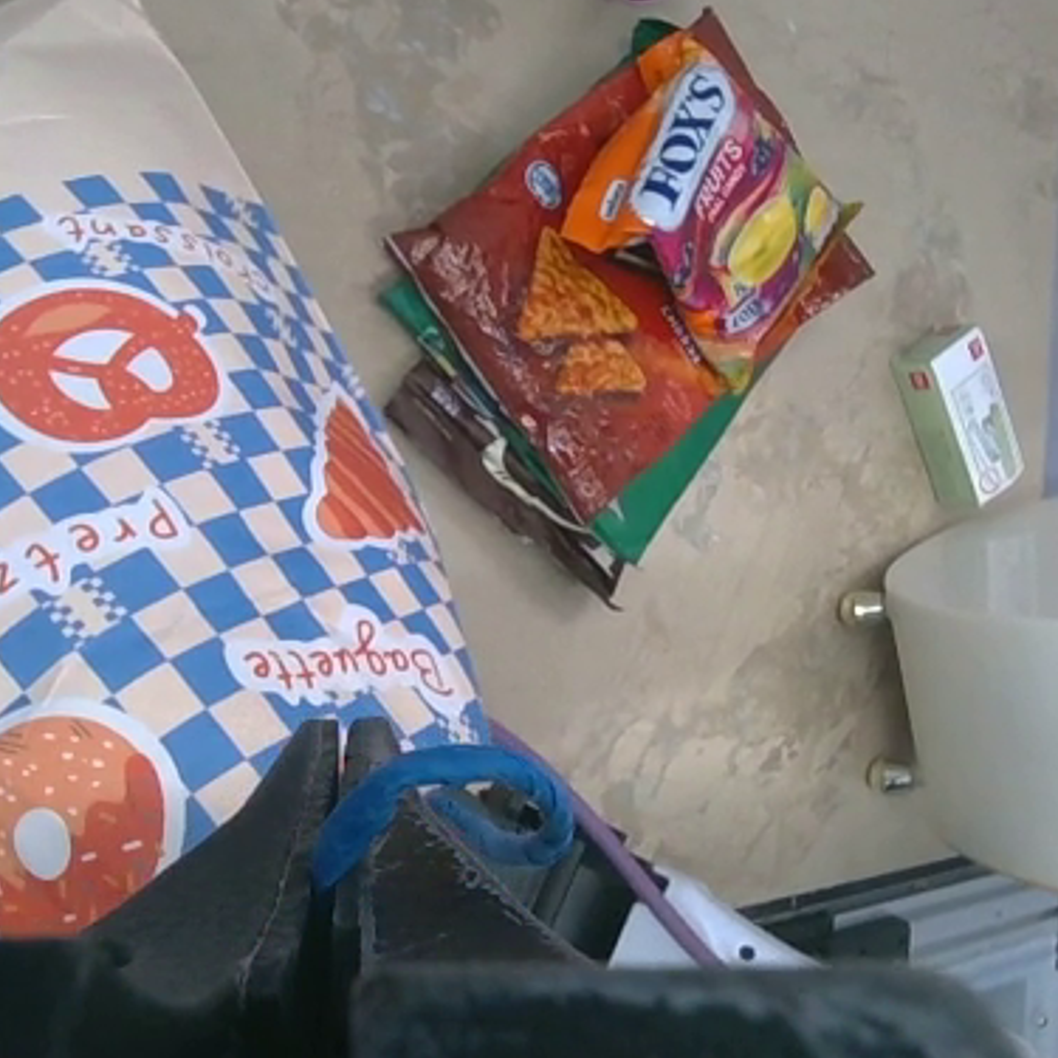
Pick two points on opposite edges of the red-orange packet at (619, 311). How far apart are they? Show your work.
Physical size: about 16.7 cm
Opposite edges: (511, 156), (695, 420)
Size in pixels = sqrt((695 - 511)^2 + (420 - 156)^2) = 322 px
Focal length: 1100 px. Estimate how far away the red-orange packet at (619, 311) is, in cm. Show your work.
Distance = focal length * physical size / size in pixels = 1100 * 16.7 / 322 = 57.0 cm
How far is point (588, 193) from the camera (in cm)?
53.0
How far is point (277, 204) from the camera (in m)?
0.523
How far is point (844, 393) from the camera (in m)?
0.716
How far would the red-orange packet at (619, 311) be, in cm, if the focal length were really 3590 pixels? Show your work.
Distance = focal length * physical size / size in pixels = 3590 * 16.7 / 322 = 186.2 cm
